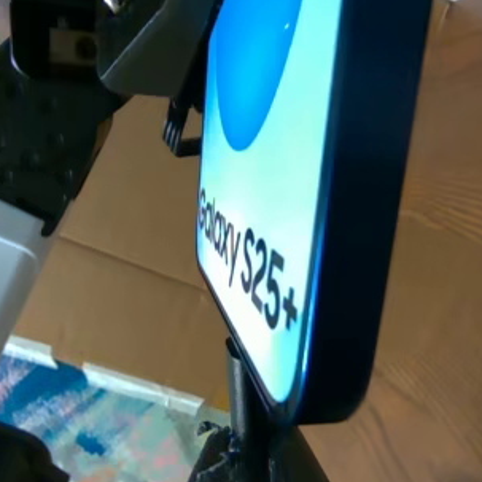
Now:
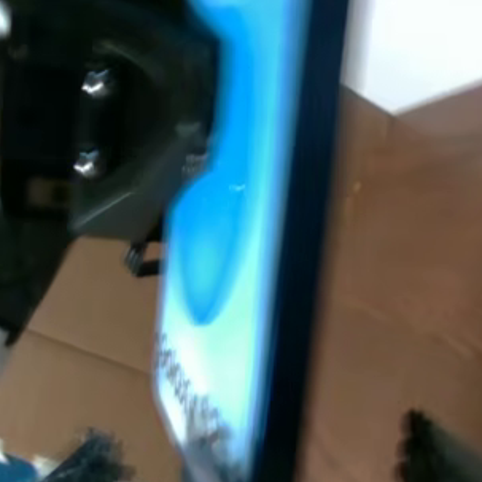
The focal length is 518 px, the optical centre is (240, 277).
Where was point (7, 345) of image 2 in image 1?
[44, 236]
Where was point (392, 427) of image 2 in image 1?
[440, 336]
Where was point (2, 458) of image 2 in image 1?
[52, 364]
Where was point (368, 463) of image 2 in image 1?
[412, 372]
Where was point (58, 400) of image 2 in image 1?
[102, 309]
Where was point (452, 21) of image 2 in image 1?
out of view
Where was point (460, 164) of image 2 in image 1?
out of view
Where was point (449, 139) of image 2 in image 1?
out of view
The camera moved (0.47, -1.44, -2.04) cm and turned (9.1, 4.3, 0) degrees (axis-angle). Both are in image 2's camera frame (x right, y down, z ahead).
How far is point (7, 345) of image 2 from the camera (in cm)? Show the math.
Same point in image 1: (44, 236)
Lens distortion: small
With the camera's turn undone = (44, 236) rotated by (-9.1, -4.3, 0) degrees = (-2, 318)
Shift in y = 318 - 345 = -27 px
Pixels from centre = 318 - 277 = 41 px
Depth = (focal length * move down - pixels from centre * move ahead) / shift = (518 * (-1.44) - 41 * (-2.04)) / (-27) = (-745.92 - (-83.64)) / (-27) = -662.28 / (-27) = 24.5 cm
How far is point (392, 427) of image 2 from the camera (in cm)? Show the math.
Same point in image 1: (440, 336)
Lens distortion: small
With the camera's turn undone = (440, 336) rotated by (-9.1, -4.3, 0) degrees = (402, 419)
Shift in x = 402 - 392 = 10 px
Pixels from centre = 402 - 240 = 162 px
Depth = (focal length * move right - pixels from centre * move ahead) / shift = (518 * 0.47 - 162 * (-2.04)) / 10 = (243.46 - (-330.48)) / 10 = 573.94 / 10 = 57.4 cm
